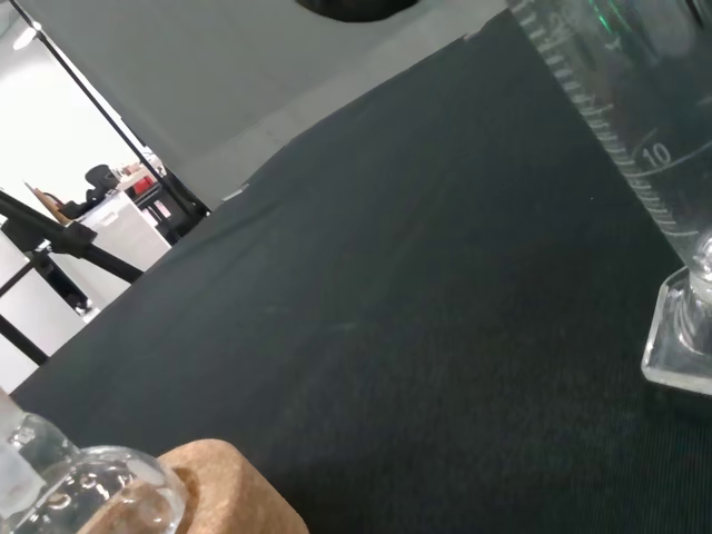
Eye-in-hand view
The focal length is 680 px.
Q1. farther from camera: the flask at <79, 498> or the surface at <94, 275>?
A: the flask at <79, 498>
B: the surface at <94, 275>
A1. B

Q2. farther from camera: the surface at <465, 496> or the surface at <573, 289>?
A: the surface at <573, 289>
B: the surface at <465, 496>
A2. A

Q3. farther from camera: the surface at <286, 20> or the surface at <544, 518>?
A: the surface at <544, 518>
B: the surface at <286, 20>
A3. B

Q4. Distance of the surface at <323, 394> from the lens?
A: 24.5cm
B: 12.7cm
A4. A

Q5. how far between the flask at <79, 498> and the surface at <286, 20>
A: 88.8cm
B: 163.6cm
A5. B

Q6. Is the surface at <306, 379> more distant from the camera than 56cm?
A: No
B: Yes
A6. A

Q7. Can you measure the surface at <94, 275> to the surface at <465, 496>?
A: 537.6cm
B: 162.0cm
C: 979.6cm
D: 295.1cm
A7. D

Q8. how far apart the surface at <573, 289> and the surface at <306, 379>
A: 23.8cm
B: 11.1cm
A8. B

